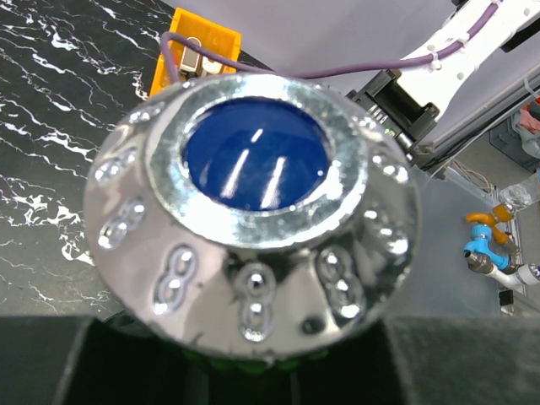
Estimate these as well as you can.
By what amount is pixel <505, 180> deeper than pixel <218, 146>? Report lengths in centimetres.

247.7 cm

Please report the distance between the lens and pixel <154, 18>. Report lengths in centimetres.

68.7 cm

Is the camera closer to pixel <456, 190> than to pixel <28, 90>? (Y/N)

N

